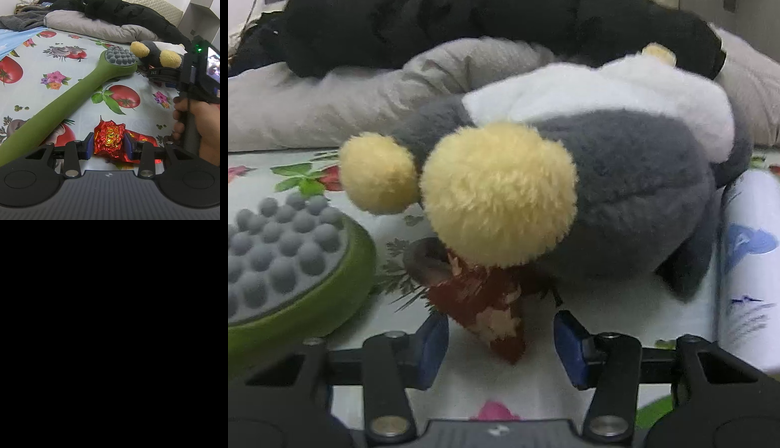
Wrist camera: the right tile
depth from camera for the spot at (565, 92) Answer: Roughly 17.7 cm
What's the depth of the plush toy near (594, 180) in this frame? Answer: Roughly 12.9 cm
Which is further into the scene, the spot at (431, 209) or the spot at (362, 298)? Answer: The spot at (362, 298)
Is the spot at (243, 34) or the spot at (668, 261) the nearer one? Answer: The spot at (668, 261)
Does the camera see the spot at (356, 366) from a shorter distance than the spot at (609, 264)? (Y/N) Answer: Y
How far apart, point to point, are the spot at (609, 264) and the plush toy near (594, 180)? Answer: Roughly 4.5 cm
